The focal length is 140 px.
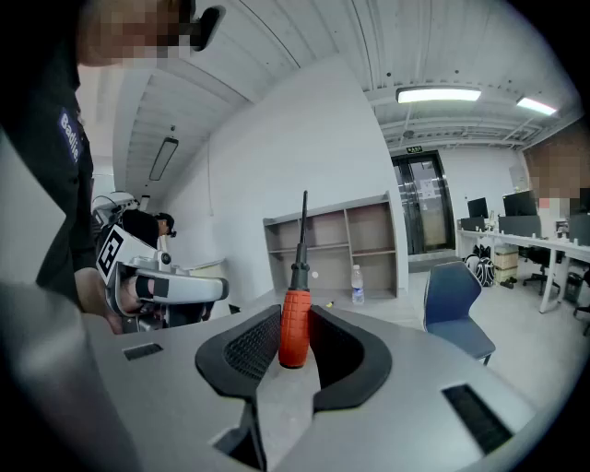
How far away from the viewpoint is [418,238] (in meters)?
2.594

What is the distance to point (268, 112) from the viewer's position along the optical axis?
3.613 ft

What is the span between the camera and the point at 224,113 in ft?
4.410

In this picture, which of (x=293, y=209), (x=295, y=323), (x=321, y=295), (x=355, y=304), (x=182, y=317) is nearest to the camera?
(x=295, y=323)

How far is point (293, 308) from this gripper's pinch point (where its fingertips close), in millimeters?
9

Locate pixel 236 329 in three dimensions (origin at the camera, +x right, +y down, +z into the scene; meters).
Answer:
(-0.032, 0.051, 0.063)

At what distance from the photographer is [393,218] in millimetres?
630

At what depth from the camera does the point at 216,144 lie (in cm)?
152.1

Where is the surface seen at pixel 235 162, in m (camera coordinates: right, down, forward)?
(-0.643, -0.785, 1.337)

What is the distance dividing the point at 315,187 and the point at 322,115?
0.598 metres

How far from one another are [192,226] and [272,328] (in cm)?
244.6

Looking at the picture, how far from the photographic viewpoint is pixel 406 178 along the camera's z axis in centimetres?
265.8

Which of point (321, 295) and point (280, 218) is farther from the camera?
point (280, 218)

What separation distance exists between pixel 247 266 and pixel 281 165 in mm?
1006

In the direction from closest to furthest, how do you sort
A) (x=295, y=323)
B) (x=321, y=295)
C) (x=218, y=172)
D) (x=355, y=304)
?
1. (x=295, y=323)
2. (x=355, y=304)
3. (x=321, y=295)
4. (x=218, y=172)

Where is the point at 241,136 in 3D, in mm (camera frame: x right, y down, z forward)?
(-580, -1077, 1281)

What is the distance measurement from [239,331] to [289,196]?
3.456 ft

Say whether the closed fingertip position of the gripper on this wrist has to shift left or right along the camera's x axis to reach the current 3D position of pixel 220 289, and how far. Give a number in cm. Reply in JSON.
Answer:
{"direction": "left", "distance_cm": 7.0}

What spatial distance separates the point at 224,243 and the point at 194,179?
1266mm

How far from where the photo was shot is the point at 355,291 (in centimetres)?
68.0

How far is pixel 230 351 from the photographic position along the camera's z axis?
51 millimetres

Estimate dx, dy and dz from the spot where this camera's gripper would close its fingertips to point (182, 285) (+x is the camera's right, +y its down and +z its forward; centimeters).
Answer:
(-10.2, -0.4, 0.3)

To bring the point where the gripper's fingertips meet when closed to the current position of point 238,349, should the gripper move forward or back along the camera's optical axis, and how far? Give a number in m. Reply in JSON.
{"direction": "back", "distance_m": 0.051}

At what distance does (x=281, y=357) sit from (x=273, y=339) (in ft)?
0.083

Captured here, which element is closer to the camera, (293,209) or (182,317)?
(182,317)

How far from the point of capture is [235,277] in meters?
1.457

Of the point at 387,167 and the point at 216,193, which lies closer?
the point at 387,167
